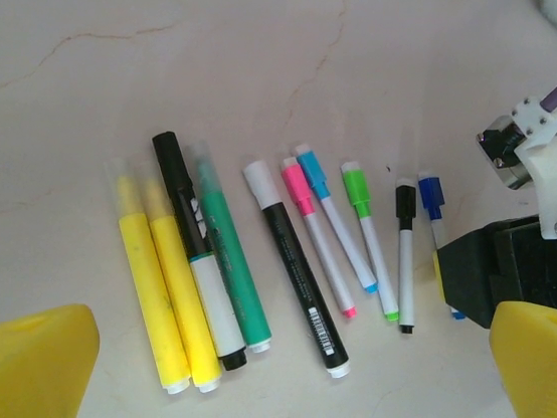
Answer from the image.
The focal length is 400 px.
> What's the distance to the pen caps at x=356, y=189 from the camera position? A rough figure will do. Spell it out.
twenty-nine centimetres
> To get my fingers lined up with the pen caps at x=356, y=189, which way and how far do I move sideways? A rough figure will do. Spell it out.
right by five centimetres
